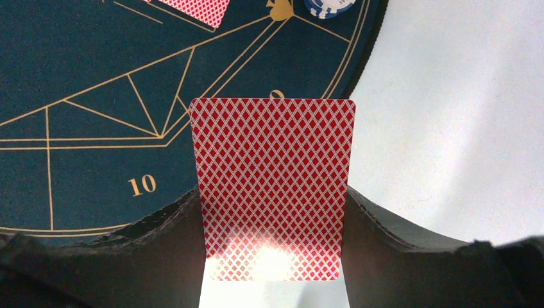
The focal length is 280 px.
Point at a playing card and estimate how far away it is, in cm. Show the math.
Location: (272, 144)
Opposite edges: (199, 188), (346, 190)
Span in the image = √((346 - 199)² + (190 - 188)²) = 147 px
Real span ≈ 6.1 cm
Distance from the camera = focal length × real span / span in the image = 280 × 6.1 / 147 = 11.6 cm
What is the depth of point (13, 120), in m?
0.228
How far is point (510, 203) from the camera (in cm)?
31.0
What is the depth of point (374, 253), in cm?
8.5
